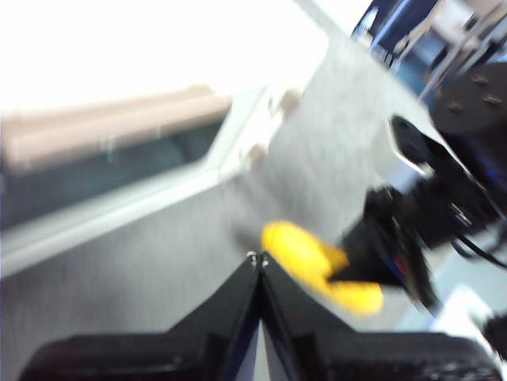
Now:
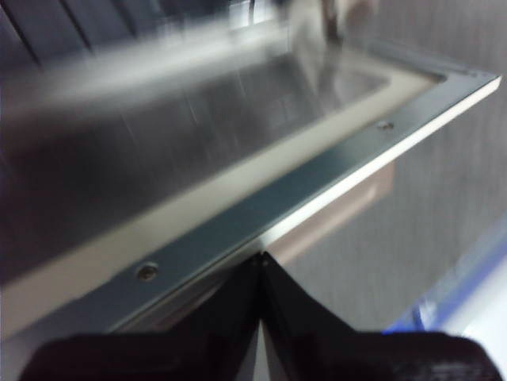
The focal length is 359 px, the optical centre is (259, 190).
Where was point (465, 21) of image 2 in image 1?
[334, 167]
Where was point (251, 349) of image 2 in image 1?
on the gripper
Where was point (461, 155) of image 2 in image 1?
hidden
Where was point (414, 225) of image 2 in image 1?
hidden
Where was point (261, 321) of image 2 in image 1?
on the gripper
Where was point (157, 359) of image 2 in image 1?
on the gripper
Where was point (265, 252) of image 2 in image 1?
on the gripper
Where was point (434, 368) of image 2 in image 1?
on the gripper
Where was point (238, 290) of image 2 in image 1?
on the gripper
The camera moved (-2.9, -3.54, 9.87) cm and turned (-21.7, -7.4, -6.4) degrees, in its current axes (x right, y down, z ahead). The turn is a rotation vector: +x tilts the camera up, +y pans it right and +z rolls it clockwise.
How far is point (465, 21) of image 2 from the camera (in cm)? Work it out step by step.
Match in image 1: (334, 167)
Lens distortion: small
Without the rotation = (334, 167) rotated by (21.7, 7.4, 6.4) degrees = (406, 29)
Shift in x = 406 - 465 = -59 px
Pixels from centre = 406 - 259 = 147 px
Depth = (focal length * move right - pixels from centre * move ahead) / shift = (359 * (-2.9) - 147 * 9.87) / (-59) = (-1041.1 - 1450.89) / (-59) = -2491.99 / (-59) = 42.2 cm
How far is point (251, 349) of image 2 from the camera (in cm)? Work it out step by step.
Match in image 1: it moves with the camera, so can't triangulate
Estimated depth ≈ 10.3 cm
